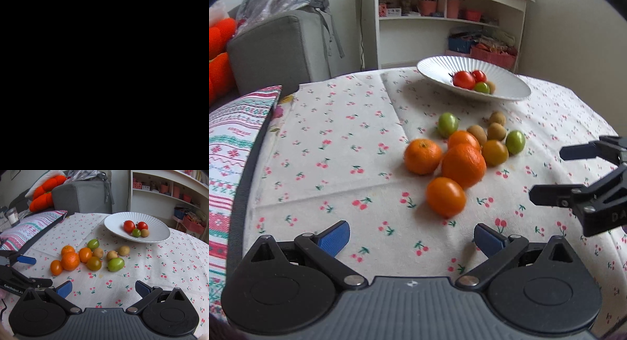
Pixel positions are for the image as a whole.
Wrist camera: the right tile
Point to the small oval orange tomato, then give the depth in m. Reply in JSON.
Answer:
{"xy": [446, 197], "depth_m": 0.152}

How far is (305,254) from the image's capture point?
0.243 ft

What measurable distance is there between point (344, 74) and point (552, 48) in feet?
4.475

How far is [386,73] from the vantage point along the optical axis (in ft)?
1.235

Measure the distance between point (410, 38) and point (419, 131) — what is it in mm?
1242

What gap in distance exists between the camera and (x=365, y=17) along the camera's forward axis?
0.710 meters

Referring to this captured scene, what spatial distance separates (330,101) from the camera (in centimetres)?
30.6

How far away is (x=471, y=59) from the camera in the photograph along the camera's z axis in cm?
36.3

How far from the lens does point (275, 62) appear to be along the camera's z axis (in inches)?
10.82

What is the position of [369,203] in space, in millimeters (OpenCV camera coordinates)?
(-39, 22, 173)

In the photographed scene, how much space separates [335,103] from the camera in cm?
30.0

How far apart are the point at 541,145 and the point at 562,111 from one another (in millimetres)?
194

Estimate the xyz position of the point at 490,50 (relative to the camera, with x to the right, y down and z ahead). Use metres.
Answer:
(0.491, -0.801, 0.950)

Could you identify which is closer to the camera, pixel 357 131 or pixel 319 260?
pixel 319 260

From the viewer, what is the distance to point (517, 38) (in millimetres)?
914

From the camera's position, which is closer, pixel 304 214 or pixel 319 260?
pixel 319 260

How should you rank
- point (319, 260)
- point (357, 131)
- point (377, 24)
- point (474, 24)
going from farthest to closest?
point (474, 24) > point (377, 24) > point (357, 131) > point (319, 260)
